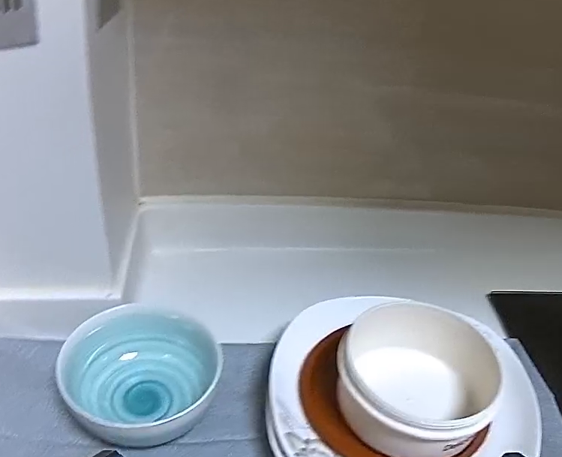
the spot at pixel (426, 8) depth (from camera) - 18.8 in.
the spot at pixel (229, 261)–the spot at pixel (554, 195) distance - 15.0 in.
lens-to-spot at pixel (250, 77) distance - 19.9 in.
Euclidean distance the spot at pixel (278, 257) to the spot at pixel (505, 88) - 11.6 in.
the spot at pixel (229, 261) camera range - 22.4 in.
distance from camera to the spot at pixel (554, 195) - 23.5 in.
